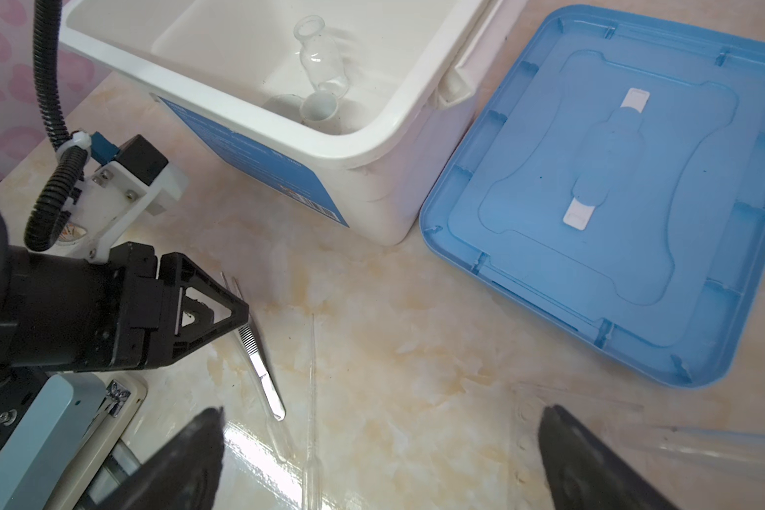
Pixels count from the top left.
Question: Poking the blue-capped tube @ (x=730, y=447) so it moves away from the image's vertical centre line: left or right side?
Answer: Left.

Question: If the robot turns its camera a little to the left, does the blue-capped tube @ (x=730, y=447) move toward the middle of the view?
Answer: No.

